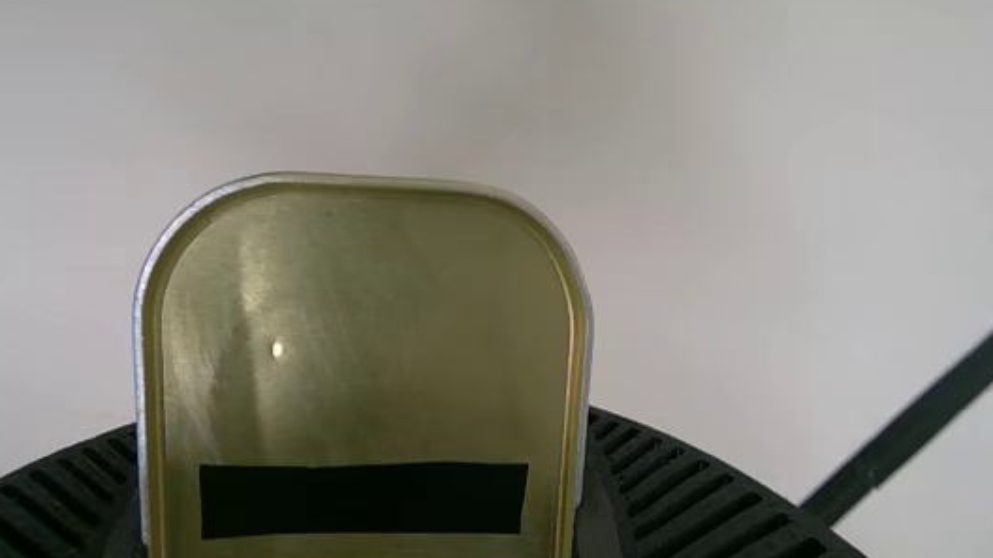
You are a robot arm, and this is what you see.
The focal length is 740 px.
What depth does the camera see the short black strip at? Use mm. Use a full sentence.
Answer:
The distance from the camera to the short black strip is 94mm.
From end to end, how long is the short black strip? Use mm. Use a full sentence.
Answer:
The real-world length of the short black strip comes to approximately 41mm.
